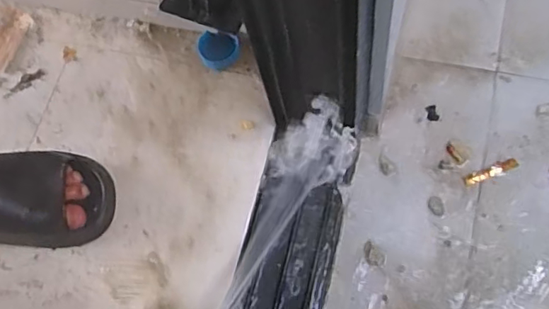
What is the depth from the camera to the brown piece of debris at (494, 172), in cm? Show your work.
Edges: (464, 183), (516, 160)
True size parallel to the image plane ≈ 7.5 cm
Size in pixels = √((516 - 464)² + (183 - 160)²) = 57 px
Focal length ≈ 540 px
Depth = focal length × true size / size in pixels = 540 × 7.5 / 57 = 71.1 cm
